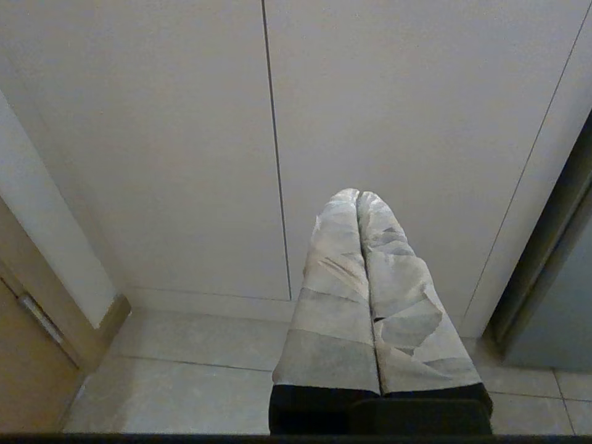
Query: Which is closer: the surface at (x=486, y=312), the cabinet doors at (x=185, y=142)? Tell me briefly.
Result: The cabinet doors at (x=185, y=142).
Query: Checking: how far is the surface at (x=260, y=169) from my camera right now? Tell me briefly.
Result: Its depth is about 835 mm.
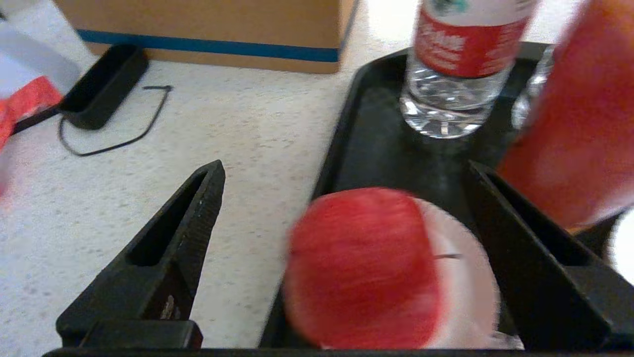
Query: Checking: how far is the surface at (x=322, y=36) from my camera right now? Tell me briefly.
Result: Its depth is about 284 mm.
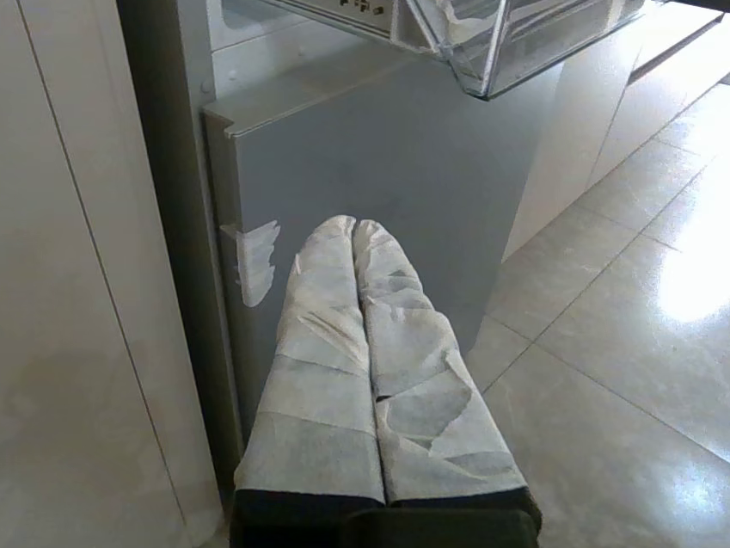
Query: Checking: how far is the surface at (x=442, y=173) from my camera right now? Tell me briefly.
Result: Its depth is about 776 mm.
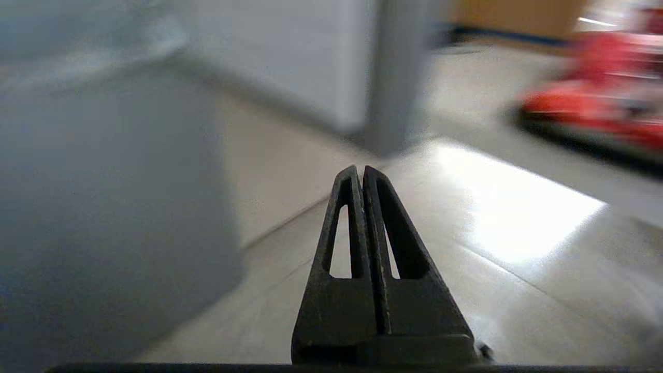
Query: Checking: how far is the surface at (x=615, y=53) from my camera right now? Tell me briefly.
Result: Its depth is about 434 mm.
